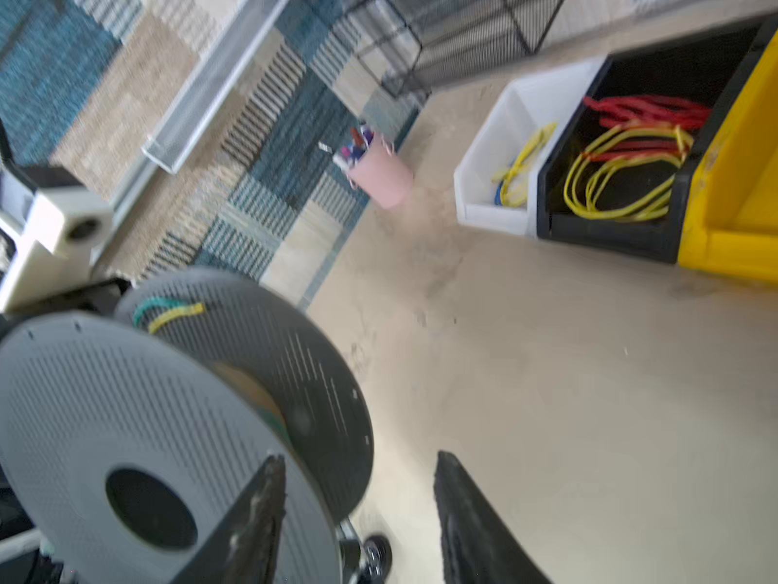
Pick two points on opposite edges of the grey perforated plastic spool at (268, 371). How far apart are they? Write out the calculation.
True size ≈ 16.3 cm
Edges: (164, 274), (371, 466)
Size in the image = √((371 - 164)² + (466 - 274)²) = 282 px
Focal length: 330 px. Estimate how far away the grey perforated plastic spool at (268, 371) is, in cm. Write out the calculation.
Depth = focal length · true size / size in the image = 330 · 16.3 / 282 = 19.1 cm
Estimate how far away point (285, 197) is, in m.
0.736
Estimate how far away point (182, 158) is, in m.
0.549
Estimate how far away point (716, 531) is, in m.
0.210
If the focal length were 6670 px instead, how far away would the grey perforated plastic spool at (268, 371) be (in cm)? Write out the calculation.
Depth = focal length · true size / size in the image = 6670 · 16.3 / 282 = 385.5 cm
